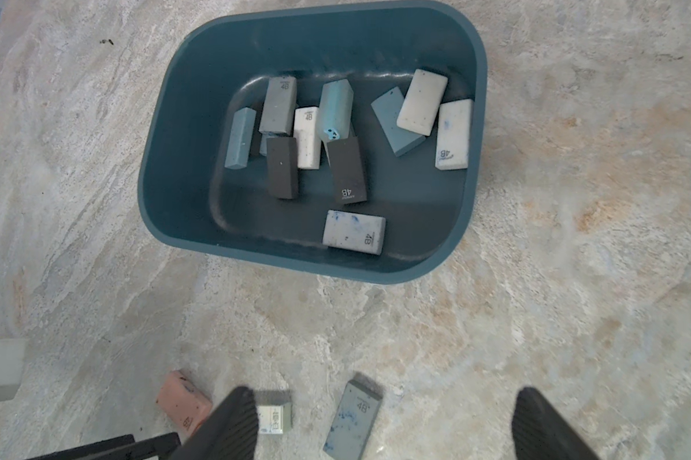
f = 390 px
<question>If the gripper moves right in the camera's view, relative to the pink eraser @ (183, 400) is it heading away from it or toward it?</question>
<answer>Away from it</answer>
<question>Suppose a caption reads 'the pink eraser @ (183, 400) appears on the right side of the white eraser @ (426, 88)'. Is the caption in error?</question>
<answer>Yes</answer>
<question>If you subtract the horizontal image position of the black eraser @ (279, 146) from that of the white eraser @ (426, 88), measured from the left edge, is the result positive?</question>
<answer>Yes</answer>
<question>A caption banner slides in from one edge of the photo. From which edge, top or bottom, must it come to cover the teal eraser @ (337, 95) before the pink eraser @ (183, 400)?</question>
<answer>Top</answer>
